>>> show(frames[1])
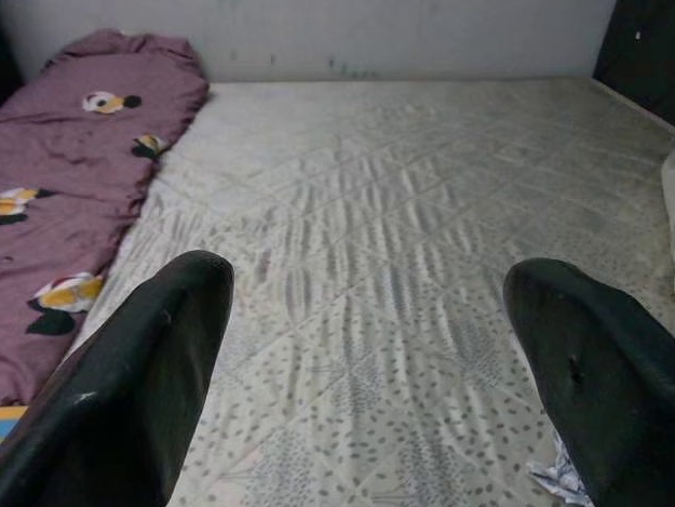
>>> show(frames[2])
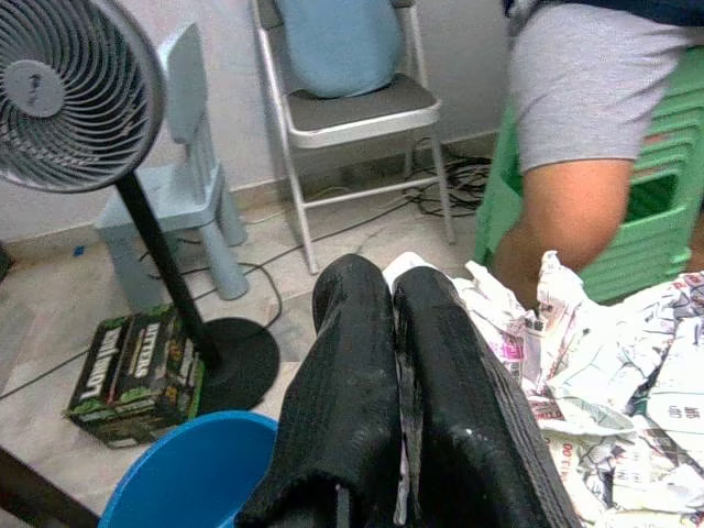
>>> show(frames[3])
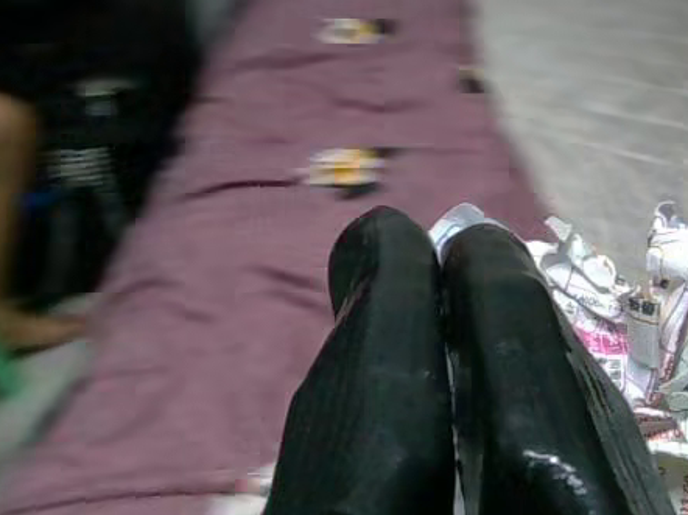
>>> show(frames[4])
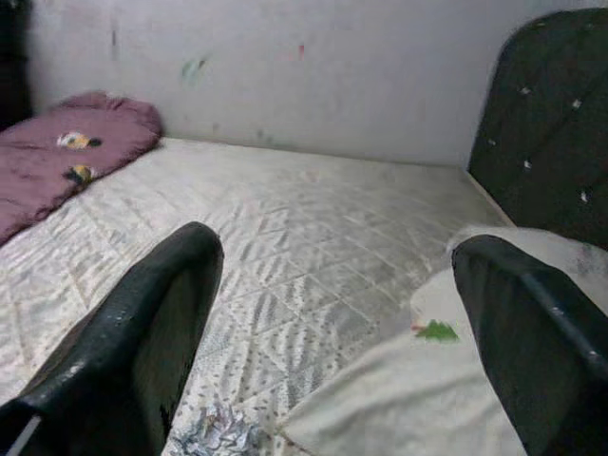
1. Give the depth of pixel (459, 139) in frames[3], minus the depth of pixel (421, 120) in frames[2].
-245 mm
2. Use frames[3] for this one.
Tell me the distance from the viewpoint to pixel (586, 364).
67 mm
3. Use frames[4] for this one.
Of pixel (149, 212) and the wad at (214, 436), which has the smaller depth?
The wad at (214, 436)
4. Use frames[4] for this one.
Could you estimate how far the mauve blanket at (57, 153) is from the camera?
1200 mm
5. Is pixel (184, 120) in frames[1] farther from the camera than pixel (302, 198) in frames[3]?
Yes
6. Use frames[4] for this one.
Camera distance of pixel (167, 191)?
1093 mm
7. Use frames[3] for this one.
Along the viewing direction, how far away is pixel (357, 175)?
750 mm
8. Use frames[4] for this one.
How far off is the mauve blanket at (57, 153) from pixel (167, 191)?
416 mm
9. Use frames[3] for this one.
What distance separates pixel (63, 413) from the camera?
526 mm
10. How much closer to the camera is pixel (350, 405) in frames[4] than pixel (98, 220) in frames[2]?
598 mm
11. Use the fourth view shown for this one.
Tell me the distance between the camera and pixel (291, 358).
590 mm
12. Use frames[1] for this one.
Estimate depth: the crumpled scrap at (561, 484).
403 mm
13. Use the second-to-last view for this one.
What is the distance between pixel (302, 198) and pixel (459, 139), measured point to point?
213 mm
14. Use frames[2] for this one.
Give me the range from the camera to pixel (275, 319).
1104 mm
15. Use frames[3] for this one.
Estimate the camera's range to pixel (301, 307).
575 mm
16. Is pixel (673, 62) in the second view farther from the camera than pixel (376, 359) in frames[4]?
Yes
